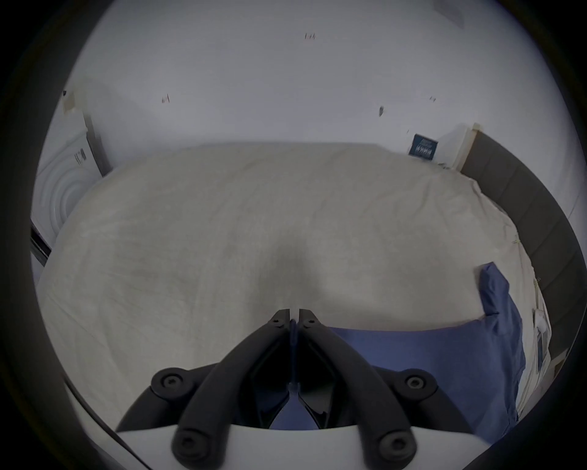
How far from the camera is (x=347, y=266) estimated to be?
0.838 ft

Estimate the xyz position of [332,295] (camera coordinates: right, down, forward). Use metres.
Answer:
(0.053, 0.082, 0.225)

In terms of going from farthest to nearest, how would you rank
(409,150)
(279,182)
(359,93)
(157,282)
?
(409,150) > (359,93) > (279,182) > (157,282)

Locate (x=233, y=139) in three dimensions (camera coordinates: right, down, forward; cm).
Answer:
(-27.3, -43.5, 68.0)

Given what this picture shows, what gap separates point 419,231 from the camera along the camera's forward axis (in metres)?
0.314

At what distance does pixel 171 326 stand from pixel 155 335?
0.109ft

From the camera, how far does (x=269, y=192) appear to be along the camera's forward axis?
0.372 meters

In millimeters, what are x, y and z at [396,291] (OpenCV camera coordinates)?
(158, 86, 227)

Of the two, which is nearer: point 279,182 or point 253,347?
point 253,347

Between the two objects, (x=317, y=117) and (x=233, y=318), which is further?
(x=317, y=117)

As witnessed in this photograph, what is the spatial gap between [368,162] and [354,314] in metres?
0.508

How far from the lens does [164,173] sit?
1.477 ft

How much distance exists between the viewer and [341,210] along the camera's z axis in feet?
1.122

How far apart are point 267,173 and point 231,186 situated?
0.336 feet

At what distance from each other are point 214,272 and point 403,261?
311mm

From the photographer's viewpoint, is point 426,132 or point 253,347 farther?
point 426,132

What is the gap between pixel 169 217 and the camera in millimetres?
311

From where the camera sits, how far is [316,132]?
2.204 feet

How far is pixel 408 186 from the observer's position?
0.439m

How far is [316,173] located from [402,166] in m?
0.385

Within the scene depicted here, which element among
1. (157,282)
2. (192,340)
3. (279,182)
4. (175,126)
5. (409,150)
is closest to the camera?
(192,340)

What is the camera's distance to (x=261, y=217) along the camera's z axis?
0.316 metres

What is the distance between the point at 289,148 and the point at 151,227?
497mm
